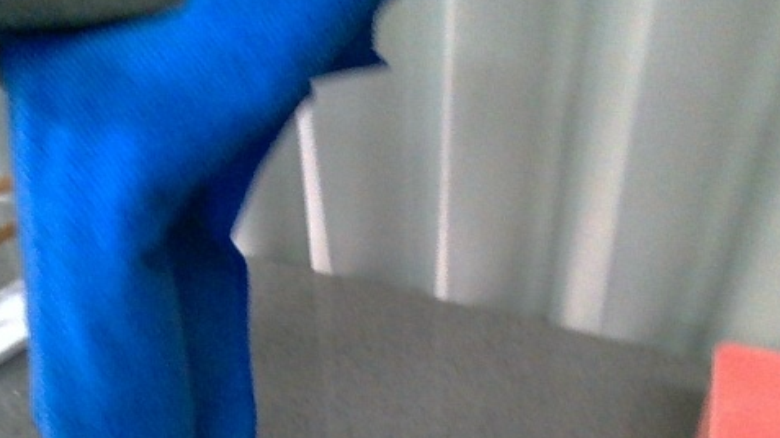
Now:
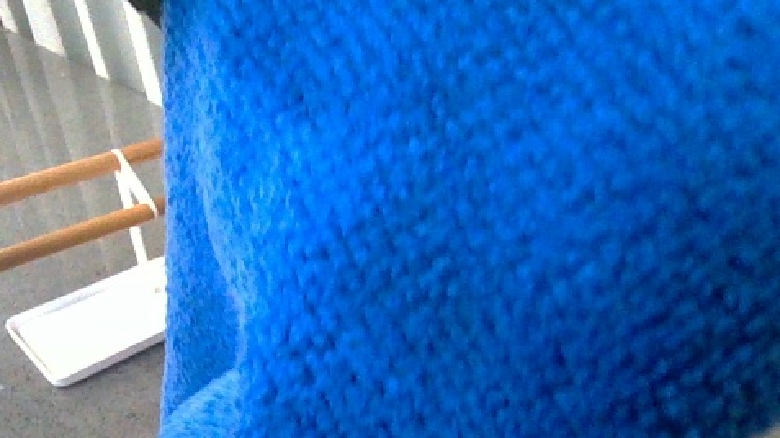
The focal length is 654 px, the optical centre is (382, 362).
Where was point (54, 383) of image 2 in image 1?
out of view
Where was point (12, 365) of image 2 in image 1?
out of view
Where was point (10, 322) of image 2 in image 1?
out of view
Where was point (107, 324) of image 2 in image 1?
out of view
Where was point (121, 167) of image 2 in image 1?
out of view
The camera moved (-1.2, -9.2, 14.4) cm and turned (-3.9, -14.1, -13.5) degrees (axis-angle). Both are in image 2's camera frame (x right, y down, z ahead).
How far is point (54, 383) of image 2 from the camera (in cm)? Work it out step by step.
Same point in image 1: out of view, so can't triangulate
Depth ≈ 50.9 cm
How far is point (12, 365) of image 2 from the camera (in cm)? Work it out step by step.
Same point in image 1: out of view, so can't triangulate
Depth ≈ 53.3 cm
